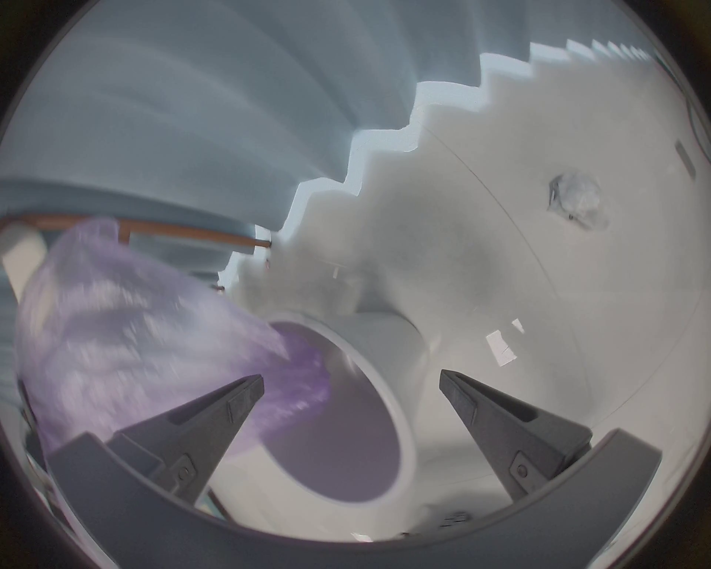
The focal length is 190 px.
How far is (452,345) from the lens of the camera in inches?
12.30

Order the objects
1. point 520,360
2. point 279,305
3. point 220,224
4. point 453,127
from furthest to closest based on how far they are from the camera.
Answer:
point 279,305
point 220,224
point 453,127
point 520,360

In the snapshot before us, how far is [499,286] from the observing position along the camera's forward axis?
0.28m

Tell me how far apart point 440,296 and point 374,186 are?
266 millimetres

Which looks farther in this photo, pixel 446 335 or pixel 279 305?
pixel 279 305

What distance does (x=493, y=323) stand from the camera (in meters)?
0.28

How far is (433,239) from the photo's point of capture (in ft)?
1.09

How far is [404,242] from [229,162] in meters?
0.39

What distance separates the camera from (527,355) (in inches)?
9.78

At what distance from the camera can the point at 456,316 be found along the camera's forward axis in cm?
31.1

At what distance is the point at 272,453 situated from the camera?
0.19 metres

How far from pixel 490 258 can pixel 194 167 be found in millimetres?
549

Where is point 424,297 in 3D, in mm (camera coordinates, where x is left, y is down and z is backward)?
(-123, 21, -339)

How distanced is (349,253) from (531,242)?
347 millimetres

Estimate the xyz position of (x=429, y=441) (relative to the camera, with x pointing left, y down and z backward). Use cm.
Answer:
(-15.0, 32.1, -31.9)

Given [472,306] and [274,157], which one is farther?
[274,157]

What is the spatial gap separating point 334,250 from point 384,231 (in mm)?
124

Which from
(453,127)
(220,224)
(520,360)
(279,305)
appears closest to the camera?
(520,360)

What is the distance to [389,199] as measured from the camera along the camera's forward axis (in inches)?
14.70

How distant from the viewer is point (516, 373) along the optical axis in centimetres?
25.5

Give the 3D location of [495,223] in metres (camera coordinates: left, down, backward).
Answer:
(-0.238, -0.106, -0.279)

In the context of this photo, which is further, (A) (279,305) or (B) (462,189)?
(A) (279,305)

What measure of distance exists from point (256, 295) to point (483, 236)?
24.08 inches
